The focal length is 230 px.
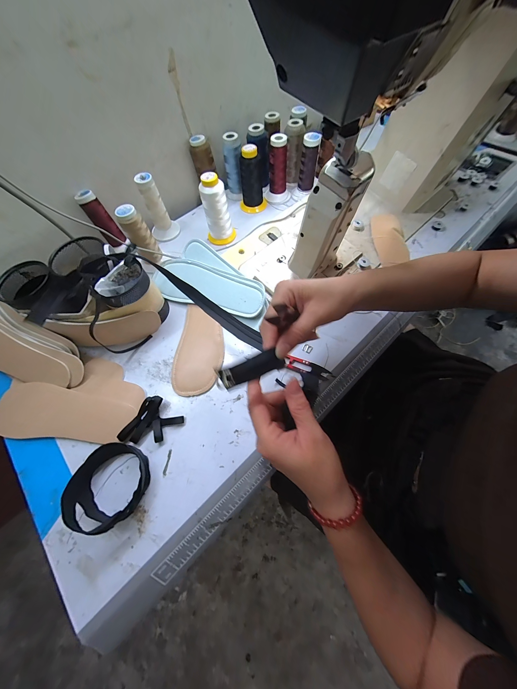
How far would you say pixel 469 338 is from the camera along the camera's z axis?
109.6 cm

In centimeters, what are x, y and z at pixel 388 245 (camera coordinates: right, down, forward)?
(25.3, -19.3, 44.4)

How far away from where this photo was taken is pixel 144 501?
29.8 centimetres

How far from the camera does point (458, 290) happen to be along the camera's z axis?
304 mm

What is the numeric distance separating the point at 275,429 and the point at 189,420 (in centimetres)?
17.4

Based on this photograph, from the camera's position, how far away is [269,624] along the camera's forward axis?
0.750 m

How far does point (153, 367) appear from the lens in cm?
38.2

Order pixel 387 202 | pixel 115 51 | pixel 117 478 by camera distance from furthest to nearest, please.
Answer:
pixel 387 202
pixel 115 51
pixel 117 478

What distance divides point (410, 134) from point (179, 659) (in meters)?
1.497

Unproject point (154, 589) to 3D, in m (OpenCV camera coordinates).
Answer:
(-0.123, 0.289, 0.269)

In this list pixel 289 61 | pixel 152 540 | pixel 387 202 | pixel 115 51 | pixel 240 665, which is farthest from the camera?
pixel 240 665

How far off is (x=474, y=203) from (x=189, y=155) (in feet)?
2.083

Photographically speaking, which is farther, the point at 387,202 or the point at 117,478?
the point at 387,202

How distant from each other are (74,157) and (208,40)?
13.10 inches

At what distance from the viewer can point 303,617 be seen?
29.72 inches

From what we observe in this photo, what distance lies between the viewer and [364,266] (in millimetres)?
434

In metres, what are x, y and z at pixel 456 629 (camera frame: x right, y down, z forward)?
(0.191, 0.275, 0.220)

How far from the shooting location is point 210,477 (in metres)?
0.306

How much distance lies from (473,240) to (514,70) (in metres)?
0.244

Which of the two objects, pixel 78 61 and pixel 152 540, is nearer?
pixel 152 540

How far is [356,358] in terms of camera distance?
0.374m

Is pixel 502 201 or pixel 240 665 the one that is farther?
pixel 240 665

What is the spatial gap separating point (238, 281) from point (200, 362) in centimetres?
15.5
